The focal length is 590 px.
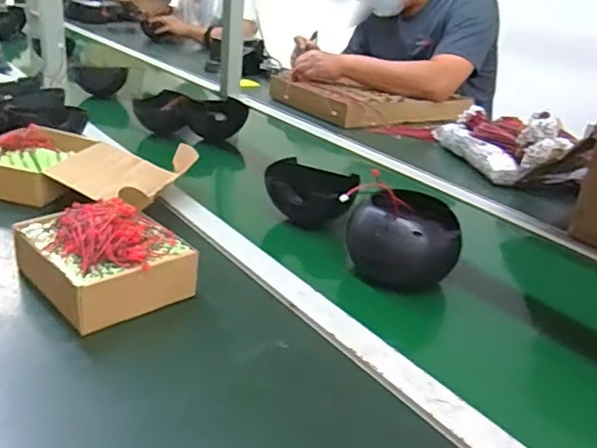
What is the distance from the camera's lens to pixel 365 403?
0.510 metres

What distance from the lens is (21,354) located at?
527 millimetres

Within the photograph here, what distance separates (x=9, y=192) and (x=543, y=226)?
2.710ft

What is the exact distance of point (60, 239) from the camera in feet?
1.959

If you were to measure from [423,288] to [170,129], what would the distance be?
66.2 centimetres

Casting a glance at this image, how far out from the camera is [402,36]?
166.3 centimetres

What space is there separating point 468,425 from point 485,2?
1.279 metres

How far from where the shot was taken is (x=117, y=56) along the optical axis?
2.707 meters

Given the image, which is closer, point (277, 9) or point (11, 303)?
point (11, 303)

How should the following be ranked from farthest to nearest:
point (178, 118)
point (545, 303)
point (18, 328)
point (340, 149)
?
point (340, 149)
point (178, 118)
point (545, 303)
point (18, 328)

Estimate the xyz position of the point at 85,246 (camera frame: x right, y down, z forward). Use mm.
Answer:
(-207, 22, 570)

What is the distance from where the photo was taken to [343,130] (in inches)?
52.95

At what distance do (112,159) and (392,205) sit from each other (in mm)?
440

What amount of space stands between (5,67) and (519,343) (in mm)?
1401

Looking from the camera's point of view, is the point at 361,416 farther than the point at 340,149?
No

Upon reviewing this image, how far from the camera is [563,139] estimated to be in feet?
3.397

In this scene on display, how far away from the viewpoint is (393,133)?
1.336 metres

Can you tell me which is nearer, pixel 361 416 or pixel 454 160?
pixel 361 416

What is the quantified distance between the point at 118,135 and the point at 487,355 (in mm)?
1056

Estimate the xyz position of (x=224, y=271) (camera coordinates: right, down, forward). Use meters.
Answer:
(-0.088, 0.056, 0.700)

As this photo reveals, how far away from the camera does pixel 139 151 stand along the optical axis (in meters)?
1.204

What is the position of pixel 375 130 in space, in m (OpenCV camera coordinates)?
(0.173, -0.211, 1.354)

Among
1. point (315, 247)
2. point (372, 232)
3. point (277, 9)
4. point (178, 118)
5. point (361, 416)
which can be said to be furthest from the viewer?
point (277, 9)
